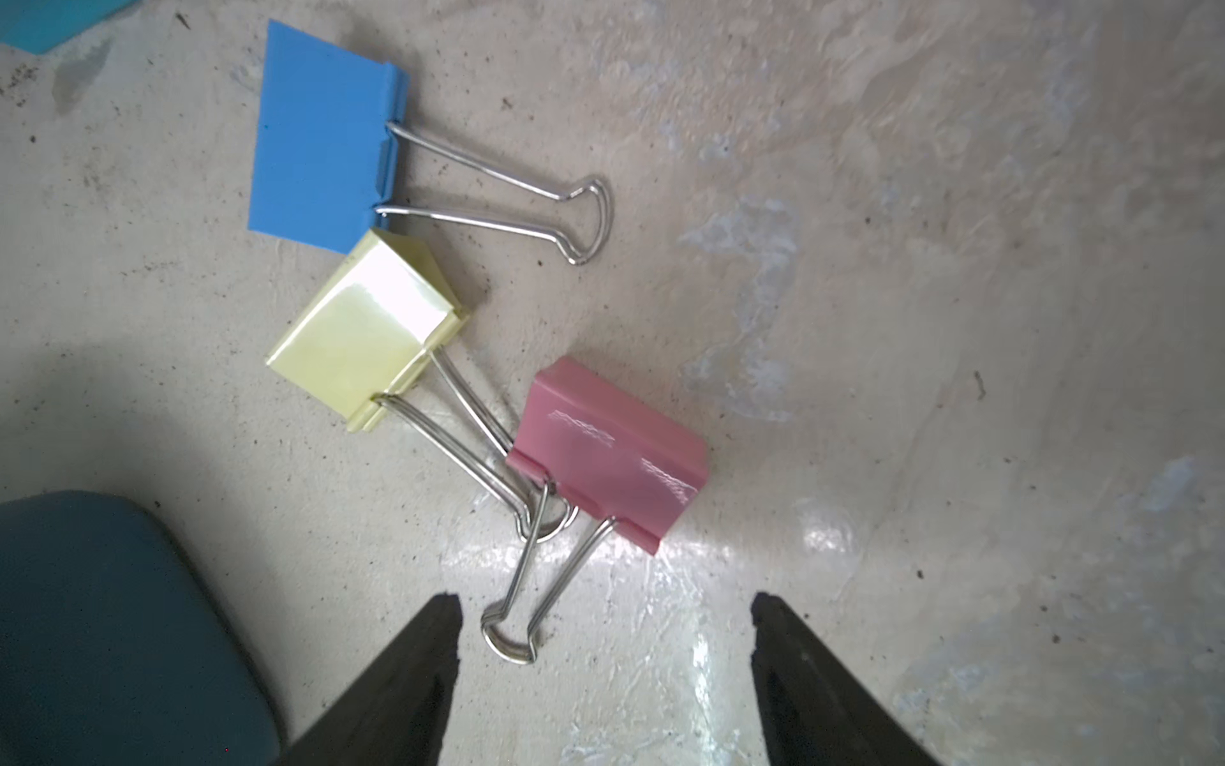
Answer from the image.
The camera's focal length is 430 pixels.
Q1. Check the length of the yellow clip located at 385,312. No need to be exact.
A1. It measures roughly 5 cm.

Q2. Work out how far the yellow clip located at 385,312 is from the camera's viewpoint. No need to be exact.
A2. Close to 12 cm.

Q3. Estimate depth: the pink binder clip located at 606,453. No need to be exact.
A3. I'd estimate 12 cm.

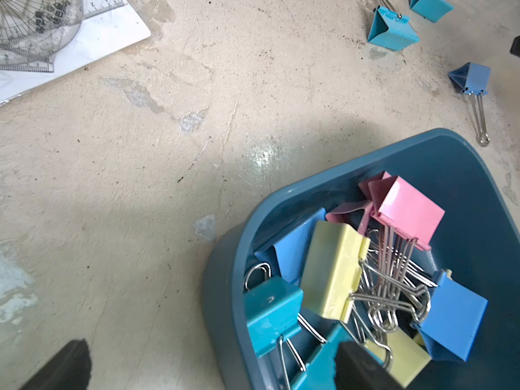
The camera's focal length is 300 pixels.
Q4. Check the length of the blue clip located at 448,330. No need to be exact.
A4. It measures roughly 5 cm.

Q5. Work out how far the yellow clip located at 338,244 is from the camera's viewpoint. No need to be exact.
A5. Close to 18 cm.

Q6. Estimate depth: the blue clip located at 448,330. No need to be exact.
A6. I'd estimate 20 cm.

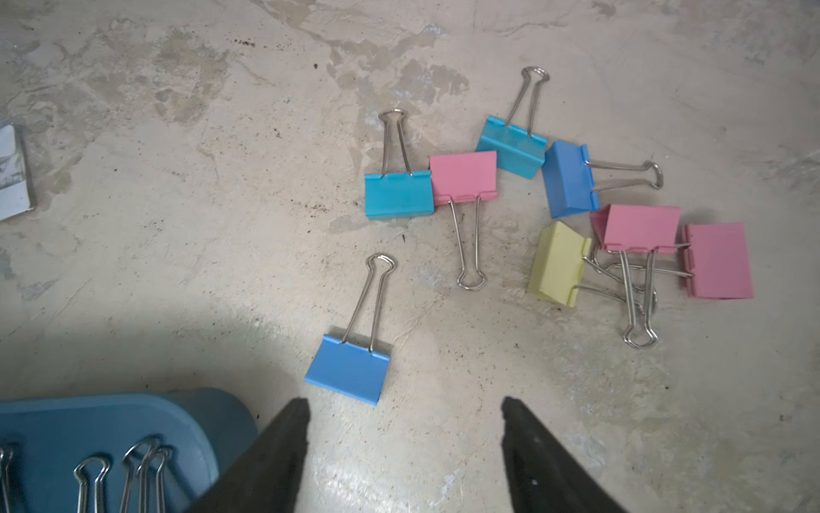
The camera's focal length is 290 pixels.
Q7. Check the length of the pink clip located at 462,173. No need to be exact.
A7. It measures roughly 5 cm.

Q8. Work out how far the blue binder clip located at 519,146 is from the camera's viewpoint. No need to be exact.
A8. Close to 23 cm.

Q9. Estimate depth: the pink clip located at 462,173. No need to be exact.
A9. I'd estimate 22 cm.

